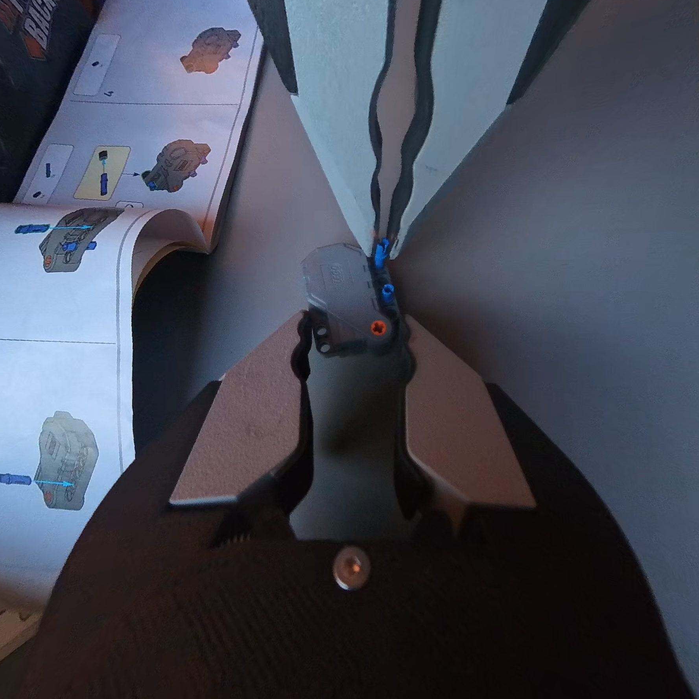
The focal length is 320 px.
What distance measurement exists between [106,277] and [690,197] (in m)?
0.273

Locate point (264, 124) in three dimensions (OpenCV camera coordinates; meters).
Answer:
(-0.052, -0.137, 0.193)

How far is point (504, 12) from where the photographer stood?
7.2 cm

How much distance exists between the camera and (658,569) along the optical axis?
122mm

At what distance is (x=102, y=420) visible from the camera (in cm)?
12.6

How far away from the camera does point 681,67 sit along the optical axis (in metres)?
0.175

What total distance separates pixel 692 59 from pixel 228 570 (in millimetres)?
319

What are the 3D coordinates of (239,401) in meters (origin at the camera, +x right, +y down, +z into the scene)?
(-0.030, 0.014, 0.087)

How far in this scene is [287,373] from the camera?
9.7 centimetres

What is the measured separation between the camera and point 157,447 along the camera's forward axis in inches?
2.94

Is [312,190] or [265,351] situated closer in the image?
[265,351]

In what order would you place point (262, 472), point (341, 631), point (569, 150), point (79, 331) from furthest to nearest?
point (569, 150), point (79, 331), point (262, 472), point (341, 631)

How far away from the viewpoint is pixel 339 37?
0.077 m

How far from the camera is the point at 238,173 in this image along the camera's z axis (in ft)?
0.608

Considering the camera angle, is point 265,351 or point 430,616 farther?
point 265,351

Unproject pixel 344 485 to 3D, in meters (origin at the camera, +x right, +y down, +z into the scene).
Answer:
(-0.002, 0.060, 0.140)

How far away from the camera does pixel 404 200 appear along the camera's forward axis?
0.113m

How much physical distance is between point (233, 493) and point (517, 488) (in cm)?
5.8

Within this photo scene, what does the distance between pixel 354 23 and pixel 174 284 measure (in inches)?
5.55

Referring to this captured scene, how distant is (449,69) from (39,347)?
173 mm

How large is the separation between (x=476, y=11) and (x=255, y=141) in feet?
0.501

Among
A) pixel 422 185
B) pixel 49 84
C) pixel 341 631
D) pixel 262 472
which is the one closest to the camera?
pixel 341 631

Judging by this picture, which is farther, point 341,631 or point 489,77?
point 489,77
